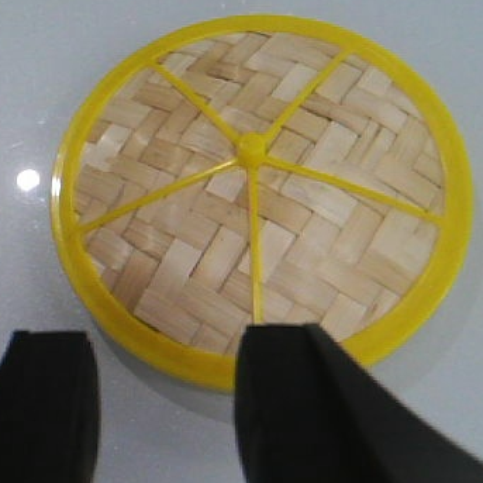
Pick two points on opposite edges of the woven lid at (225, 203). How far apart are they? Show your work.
Physical span ≈ 21.5 cm
Edge pixels: (56, 234), (464, 160)
Apparent span = √((464 - 56)² + (234 - 160)²) = 415 px
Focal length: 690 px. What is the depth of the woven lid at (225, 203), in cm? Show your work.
Distance = focal length · physical span / apparent span = 690 · 21.5 / 415 = 35.7 cm
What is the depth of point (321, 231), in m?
0.336
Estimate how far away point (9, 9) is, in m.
0.466
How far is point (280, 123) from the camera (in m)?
0.360
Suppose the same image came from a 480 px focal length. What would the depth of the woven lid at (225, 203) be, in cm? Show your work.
Distance = focal length · physical span / apparent span = 480 · 21.5 / 415 = 24.9 cm
